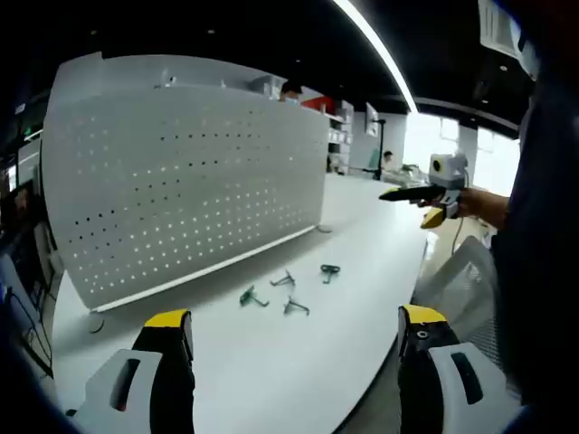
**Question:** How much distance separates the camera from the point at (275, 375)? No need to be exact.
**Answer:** 7 inches

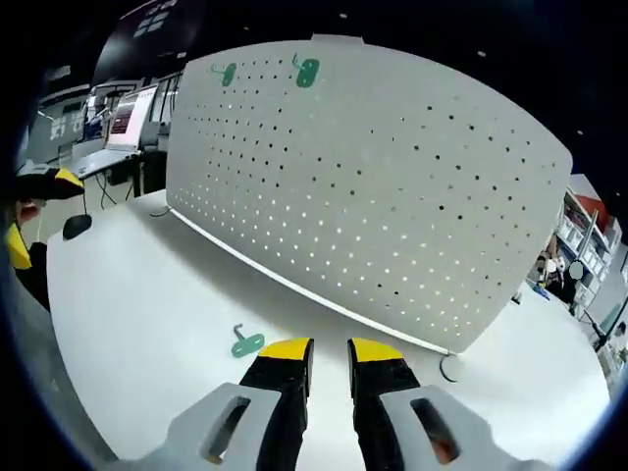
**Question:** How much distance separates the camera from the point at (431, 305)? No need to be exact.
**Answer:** 10 inches

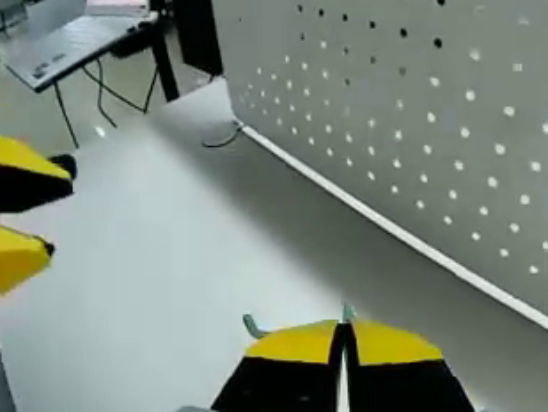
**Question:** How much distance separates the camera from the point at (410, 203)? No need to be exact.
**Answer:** 11 inches

